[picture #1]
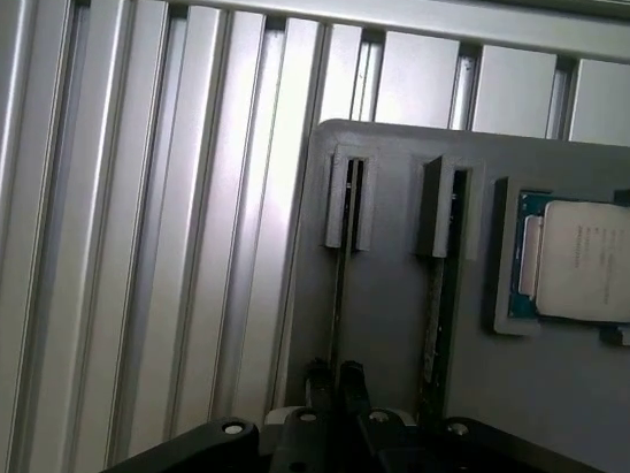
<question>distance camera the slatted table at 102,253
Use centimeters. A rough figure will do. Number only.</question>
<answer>18</answer>
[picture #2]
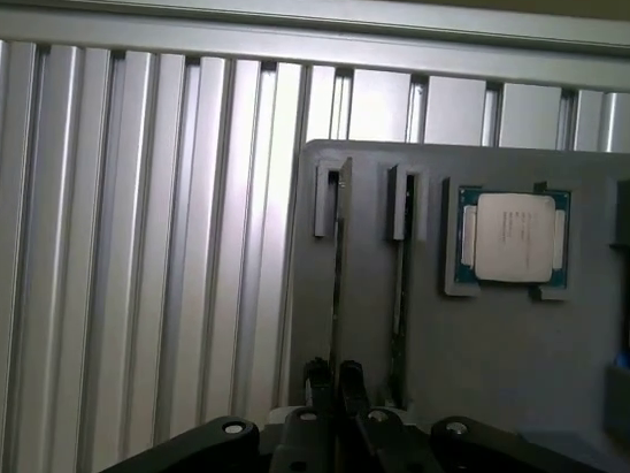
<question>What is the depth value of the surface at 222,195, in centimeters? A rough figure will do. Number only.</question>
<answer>24</answer>
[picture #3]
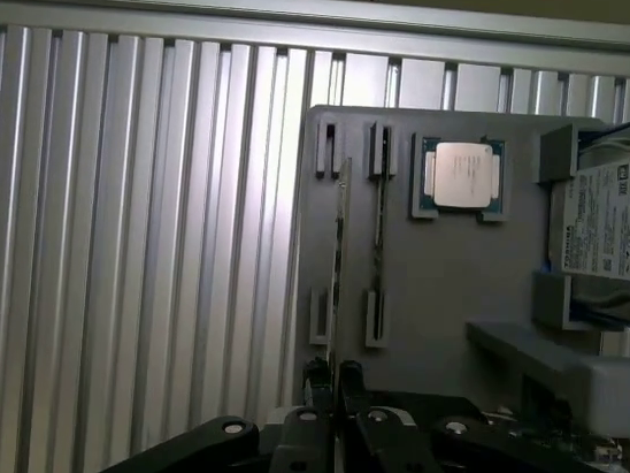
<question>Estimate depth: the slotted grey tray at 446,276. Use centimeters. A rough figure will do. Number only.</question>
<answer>32</answer>
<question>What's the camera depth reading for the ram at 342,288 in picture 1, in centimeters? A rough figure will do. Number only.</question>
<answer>18</answer>
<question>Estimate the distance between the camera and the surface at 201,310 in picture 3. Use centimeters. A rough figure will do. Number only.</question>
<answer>32</answer>
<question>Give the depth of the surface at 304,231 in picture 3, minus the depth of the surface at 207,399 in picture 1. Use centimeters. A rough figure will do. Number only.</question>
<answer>14</answer>
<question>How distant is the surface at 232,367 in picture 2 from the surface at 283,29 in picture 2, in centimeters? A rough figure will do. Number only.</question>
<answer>18</answer>
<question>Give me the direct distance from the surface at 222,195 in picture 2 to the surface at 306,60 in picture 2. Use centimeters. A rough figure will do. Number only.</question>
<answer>9</answer>
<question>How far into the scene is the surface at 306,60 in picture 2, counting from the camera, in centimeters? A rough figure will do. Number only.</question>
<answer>24</answer>
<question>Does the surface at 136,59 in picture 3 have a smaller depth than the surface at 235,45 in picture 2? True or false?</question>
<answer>false</answer>
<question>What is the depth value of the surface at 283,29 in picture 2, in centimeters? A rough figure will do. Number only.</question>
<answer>25</answer>
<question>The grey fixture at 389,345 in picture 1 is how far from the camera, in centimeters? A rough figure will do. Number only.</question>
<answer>18</answer>
